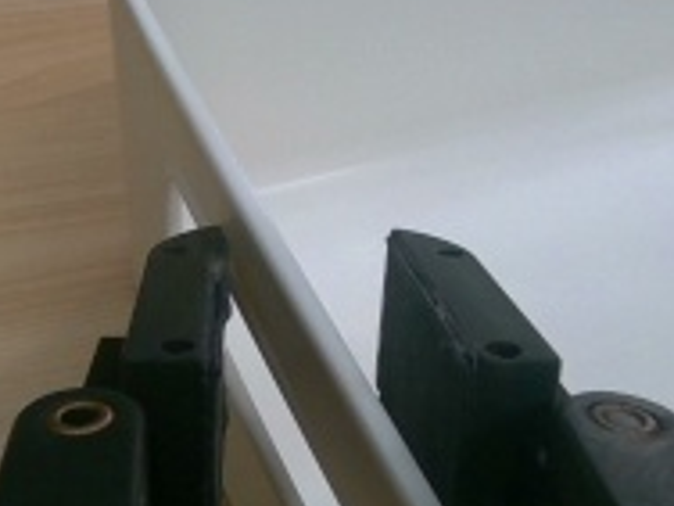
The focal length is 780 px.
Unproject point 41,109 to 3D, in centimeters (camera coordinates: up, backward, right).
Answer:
(4.4, -23.0, -9.1)

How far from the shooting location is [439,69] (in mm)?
223

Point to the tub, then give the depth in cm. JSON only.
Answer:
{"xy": [622, 148], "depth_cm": 25.1}

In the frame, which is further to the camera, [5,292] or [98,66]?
[98,66]

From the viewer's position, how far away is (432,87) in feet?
0.740

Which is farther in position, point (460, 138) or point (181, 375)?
point (460, 138)

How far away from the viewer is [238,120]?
20.0 cm

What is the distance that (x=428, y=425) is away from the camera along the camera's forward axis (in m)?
0.087

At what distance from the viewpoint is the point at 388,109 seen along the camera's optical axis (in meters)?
0.222

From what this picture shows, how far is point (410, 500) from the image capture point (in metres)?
0.075

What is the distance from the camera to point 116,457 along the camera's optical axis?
6.3cm

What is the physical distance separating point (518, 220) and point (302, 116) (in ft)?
0.219

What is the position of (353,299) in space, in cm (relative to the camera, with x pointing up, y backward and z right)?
(-1.2, -19.7, 0.3)

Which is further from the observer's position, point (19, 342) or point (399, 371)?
point (19, 342)

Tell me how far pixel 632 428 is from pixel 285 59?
0.144m

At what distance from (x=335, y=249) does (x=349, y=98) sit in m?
0.042

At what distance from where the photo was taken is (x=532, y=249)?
0.717 feet
